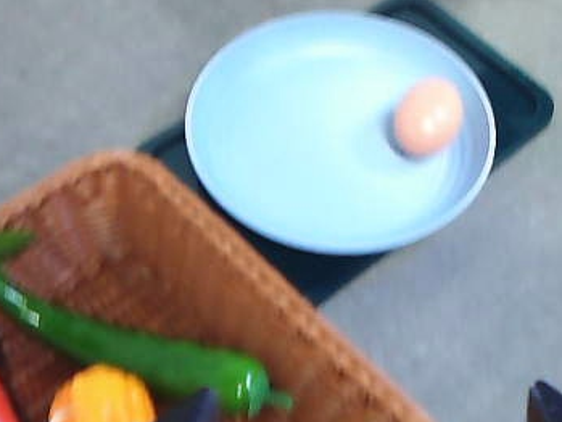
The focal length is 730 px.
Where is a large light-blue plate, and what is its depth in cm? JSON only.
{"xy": [290, 108], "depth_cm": 51.6}
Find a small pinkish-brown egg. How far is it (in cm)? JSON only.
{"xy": [430, 111], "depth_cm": 48.4}
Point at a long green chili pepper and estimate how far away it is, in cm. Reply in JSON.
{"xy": [176, 366], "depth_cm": 36.9}
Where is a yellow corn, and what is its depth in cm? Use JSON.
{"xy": [100, 409], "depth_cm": 33.9}
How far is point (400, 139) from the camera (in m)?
0.494
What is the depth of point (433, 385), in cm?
42.0
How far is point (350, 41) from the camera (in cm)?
54.4
